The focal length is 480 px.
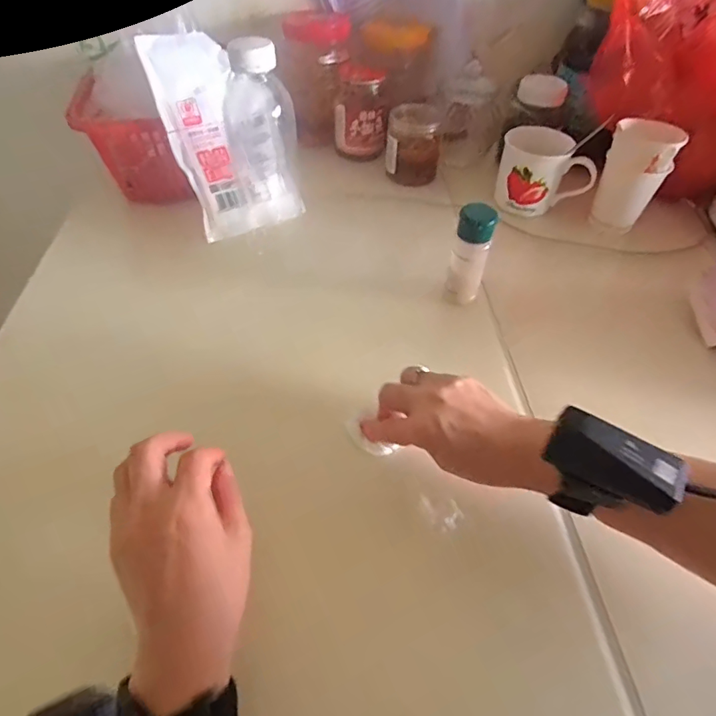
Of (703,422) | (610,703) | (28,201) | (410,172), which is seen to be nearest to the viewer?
(610,703)

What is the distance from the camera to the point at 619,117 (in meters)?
0.563

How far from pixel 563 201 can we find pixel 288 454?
472 mm

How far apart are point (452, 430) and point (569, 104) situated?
1.862 ft

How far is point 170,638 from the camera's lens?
0.793ft

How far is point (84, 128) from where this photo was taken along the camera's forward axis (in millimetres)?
551

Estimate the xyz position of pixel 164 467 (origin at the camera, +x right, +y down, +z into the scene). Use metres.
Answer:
(-0.114, 0.065, 0.283)

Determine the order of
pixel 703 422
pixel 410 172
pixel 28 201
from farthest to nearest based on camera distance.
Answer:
pixel 28 201 → pixel 410 172 → pixel 703 422

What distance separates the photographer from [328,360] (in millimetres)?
567

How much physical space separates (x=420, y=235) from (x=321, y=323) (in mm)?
161

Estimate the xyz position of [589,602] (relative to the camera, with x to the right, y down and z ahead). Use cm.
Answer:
(15.4, 16.3, 31.9)

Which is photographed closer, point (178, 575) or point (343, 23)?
point (178, 575)

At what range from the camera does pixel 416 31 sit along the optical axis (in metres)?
0.683

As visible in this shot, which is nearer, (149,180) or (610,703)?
(610,703)

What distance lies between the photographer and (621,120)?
0.559 m

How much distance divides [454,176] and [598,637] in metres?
0.619

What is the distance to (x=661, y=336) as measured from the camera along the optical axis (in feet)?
1.671

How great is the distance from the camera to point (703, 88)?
1.897 ft

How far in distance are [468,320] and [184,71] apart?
0.407 meters

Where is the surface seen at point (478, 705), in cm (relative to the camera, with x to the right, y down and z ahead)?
(7.8, 22.3, 30.8)

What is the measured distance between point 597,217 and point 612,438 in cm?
44.4

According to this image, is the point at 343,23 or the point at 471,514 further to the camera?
the point at 343,23

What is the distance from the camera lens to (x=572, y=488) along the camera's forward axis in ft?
0.929
